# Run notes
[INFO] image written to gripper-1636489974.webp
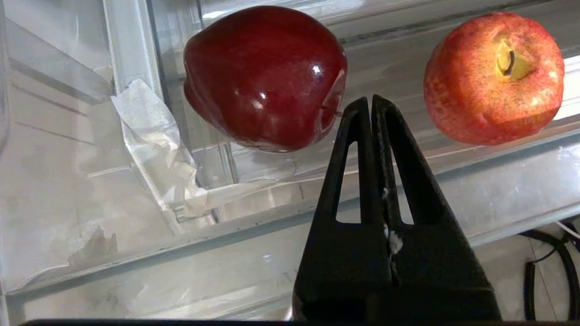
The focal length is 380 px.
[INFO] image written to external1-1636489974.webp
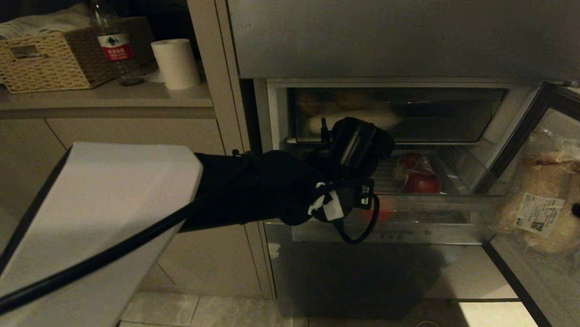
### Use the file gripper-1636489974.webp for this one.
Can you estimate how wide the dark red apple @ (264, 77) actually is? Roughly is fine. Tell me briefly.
Width-wise, the dark red apple @ (264, 77) comes in at 8 centimetres.

